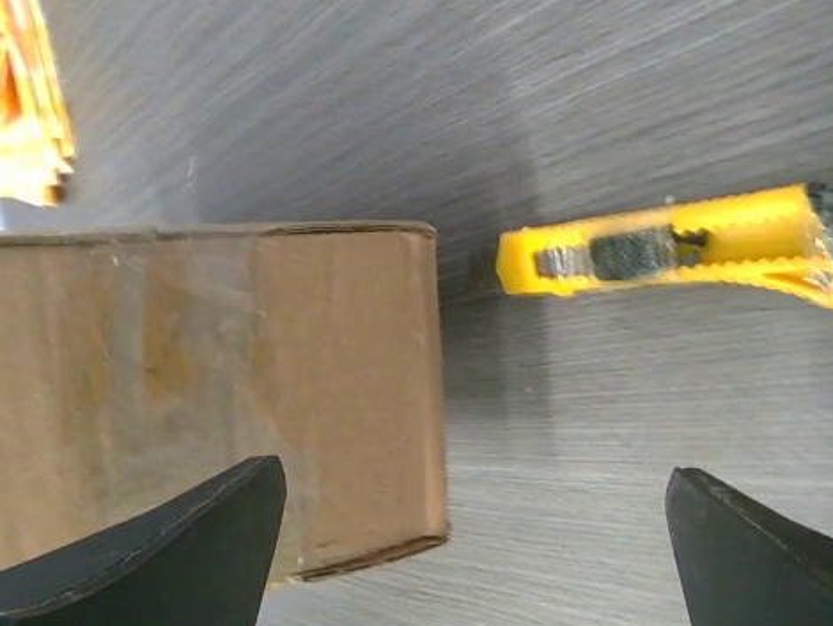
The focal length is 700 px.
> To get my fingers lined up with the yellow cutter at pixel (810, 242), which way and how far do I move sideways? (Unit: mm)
86 right
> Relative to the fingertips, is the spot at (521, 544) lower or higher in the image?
lower
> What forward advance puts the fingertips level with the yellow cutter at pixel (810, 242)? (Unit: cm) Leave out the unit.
6.1
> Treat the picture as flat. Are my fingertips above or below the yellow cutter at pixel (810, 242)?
below
